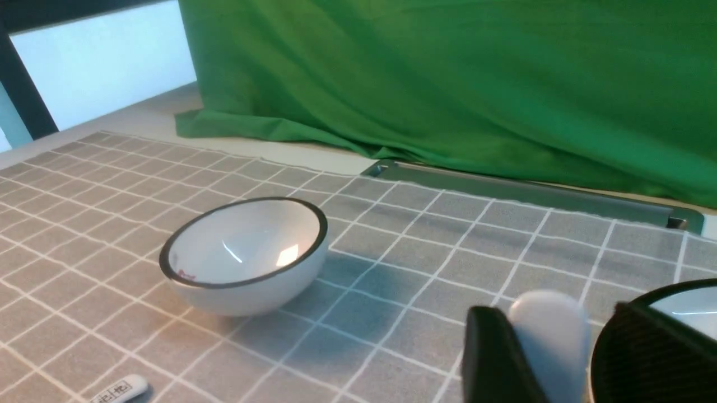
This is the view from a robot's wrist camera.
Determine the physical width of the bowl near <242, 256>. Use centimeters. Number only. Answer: 9.8
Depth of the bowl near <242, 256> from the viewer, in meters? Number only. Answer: 0.369
